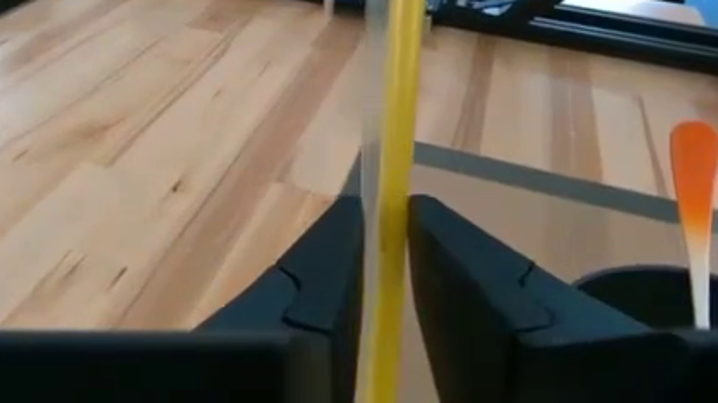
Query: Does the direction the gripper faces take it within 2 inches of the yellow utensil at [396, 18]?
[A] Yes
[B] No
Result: A
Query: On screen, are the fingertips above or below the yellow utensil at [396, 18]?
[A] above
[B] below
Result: B
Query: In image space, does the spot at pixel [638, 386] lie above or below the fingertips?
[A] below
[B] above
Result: A
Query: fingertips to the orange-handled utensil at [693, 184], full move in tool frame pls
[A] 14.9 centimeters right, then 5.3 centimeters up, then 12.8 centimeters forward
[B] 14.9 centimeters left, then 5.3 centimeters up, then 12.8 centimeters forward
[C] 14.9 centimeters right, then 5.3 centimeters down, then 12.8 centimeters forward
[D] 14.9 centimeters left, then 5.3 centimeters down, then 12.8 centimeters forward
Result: C
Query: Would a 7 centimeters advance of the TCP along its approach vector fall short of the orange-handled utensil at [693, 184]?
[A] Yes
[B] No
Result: A
